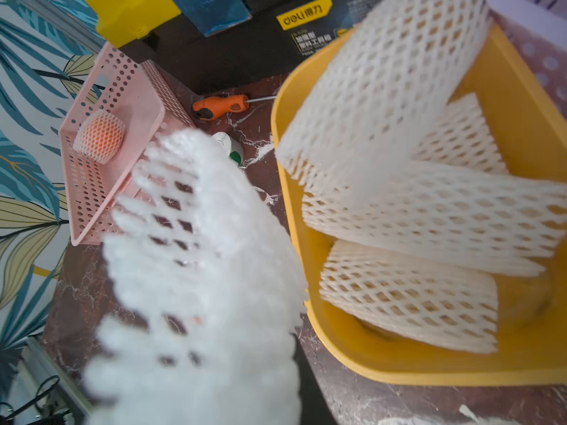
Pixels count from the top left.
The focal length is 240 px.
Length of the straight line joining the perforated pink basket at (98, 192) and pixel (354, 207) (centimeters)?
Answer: Approximately 51.5 centimetres.
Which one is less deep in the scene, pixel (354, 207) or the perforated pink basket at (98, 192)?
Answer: The nearer one is pixel (354, 207).
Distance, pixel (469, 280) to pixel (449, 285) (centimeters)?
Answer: I'd say 1.2 centimetres.
